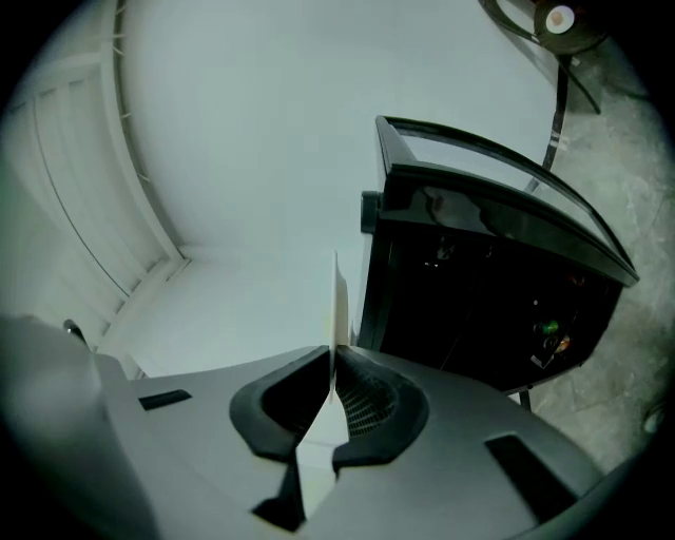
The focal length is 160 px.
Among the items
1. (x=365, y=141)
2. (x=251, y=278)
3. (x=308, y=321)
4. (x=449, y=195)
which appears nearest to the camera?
(x=449, y=195)

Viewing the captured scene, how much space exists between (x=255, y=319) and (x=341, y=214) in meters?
0.758

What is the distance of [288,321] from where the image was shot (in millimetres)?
818

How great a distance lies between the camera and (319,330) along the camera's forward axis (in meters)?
0.783

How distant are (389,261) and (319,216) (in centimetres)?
77.2

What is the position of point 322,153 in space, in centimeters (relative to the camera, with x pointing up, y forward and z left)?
(53.2, 64.5, 7.6)

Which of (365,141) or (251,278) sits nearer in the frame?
(365,141)

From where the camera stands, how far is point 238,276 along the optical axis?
3.452 feet

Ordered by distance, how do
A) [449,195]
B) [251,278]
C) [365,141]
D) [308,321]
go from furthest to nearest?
[251,278]
[308,321]
[365,141]
[449,195]

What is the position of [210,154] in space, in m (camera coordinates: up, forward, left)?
(0.637, 0.633, 0.719)

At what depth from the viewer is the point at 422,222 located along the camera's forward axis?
4.73 inches

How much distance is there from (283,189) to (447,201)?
0.857 metres

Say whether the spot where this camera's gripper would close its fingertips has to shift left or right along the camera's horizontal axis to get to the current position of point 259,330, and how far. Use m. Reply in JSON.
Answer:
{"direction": "left", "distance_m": 0.417}

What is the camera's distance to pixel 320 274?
1054 millimetres

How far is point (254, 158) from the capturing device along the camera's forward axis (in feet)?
2.187

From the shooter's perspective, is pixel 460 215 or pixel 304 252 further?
pixel 304 252

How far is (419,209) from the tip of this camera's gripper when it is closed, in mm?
120

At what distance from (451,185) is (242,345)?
972 mm

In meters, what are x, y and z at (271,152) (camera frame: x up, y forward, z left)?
(0.568, 0.647, 0.329)

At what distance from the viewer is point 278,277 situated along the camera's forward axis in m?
1.040

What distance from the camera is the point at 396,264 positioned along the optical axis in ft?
0.562

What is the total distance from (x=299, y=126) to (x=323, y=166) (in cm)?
21.9

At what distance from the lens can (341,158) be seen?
656mm

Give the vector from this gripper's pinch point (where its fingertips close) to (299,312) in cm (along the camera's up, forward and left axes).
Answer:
(-19.8, 74.9, 21.4)

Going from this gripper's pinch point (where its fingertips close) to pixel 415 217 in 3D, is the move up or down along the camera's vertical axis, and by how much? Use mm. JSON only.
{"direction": "up", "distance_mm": 93}

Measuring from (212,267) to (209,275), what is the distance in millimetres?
95
